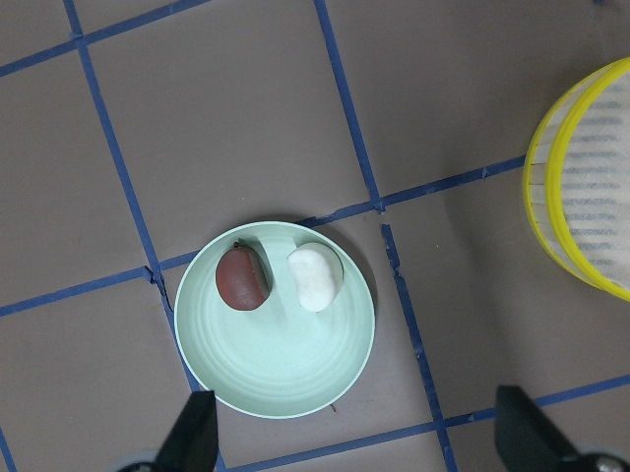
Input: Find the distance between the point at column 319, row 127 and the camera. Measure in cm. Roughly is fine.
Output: Around 46 cm.
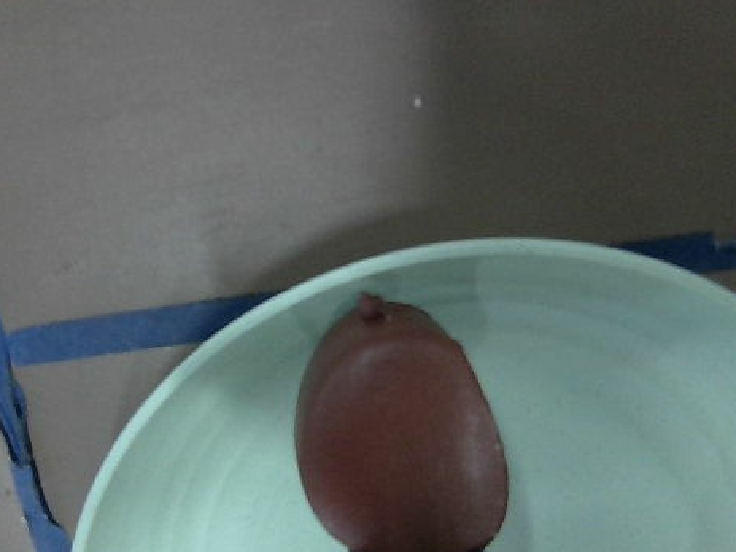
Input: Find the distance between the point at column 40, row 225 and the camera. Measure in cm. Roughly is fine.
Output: Around 17 cm.
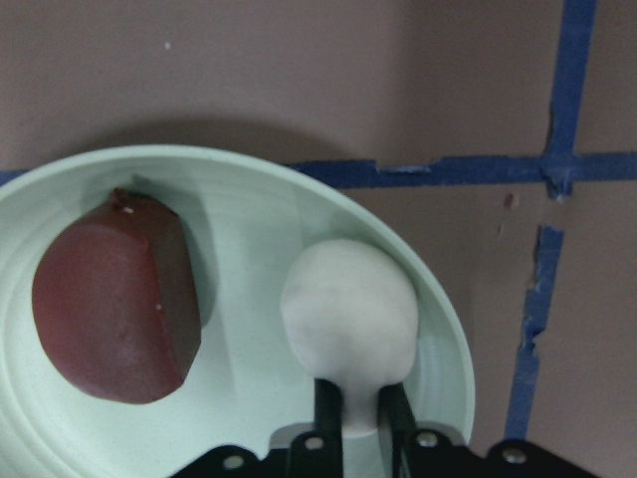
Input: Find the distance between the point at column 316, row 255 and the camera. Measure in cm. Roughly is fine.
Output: Around 15 cm.
